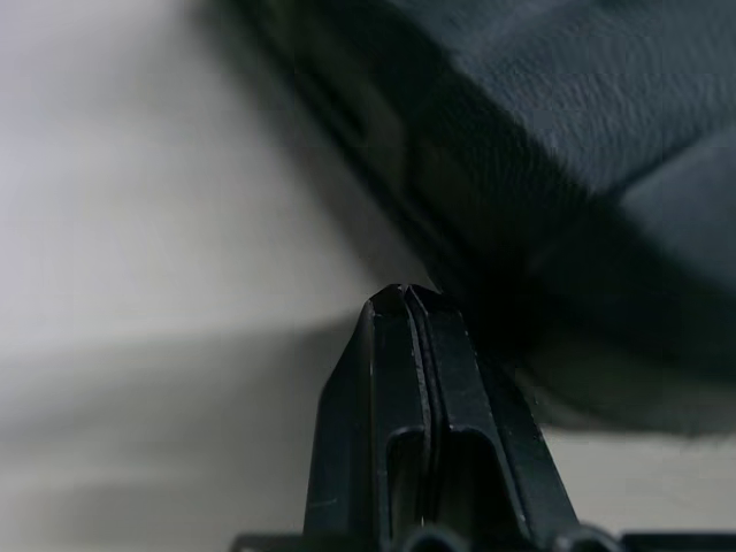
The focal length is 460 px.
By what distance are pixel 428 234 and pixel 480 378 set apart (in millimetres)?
38

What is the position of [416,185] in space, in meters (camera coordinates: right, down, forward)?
(0.009, -0.017, 0.086)

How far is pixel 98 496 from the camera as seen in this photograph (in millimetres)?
90

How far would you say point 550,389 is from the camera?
0.077m

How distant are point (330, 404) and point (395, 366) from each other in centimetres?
1.1

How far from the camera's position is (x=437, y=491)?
64 millimetres

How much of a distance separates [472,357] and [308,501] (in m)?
0.030

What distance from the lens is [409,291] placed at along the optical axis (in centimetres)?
8.2

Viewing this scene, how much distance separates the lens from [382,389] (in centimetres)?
6.2

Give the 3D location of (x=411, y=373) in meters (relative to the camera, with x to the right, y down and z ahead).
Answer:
(0.006, 0.014, 0.066)

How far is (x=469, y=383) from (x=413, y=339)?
0.011 metres

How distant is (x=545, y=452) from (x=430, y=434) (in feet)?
0.048

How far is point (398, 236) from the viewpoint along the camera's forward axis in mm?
105

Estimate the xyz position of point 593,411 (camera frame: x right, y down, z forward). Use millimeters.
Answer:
(37, 22, 74)

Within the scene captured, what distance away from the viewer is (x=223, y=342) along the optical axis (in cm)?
10.1

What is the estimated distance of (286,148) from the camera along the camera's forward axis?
12.6 cm

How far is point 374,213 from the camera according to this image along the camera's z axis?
109mm
